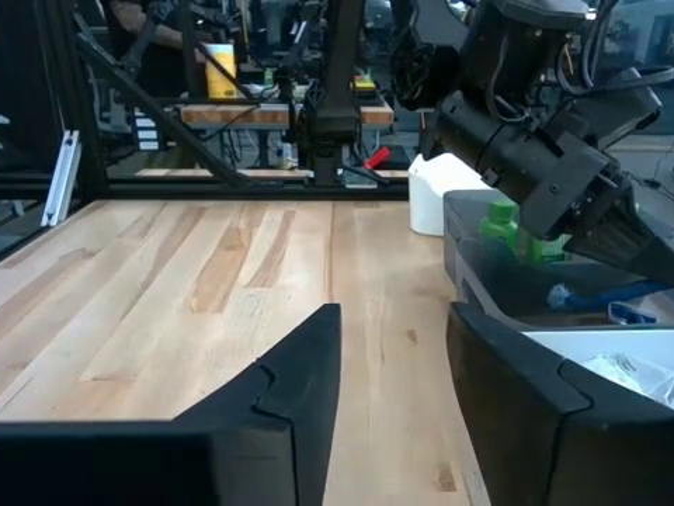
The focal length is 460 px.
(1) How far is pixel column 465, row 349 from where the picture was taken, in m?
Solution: 0.092 m
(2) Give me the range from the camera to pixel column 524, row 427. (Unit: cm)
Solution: 6.9 cm
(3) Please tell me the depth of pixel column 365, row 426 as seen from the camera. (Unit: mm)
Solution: 306 mm
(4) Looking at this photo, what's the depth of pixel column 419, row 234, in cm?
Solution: 60.6 cm
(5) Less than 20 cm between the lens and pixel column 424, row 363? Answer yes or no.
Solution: no
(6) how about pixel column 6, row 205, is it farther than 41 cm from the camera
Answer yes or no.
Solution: yes
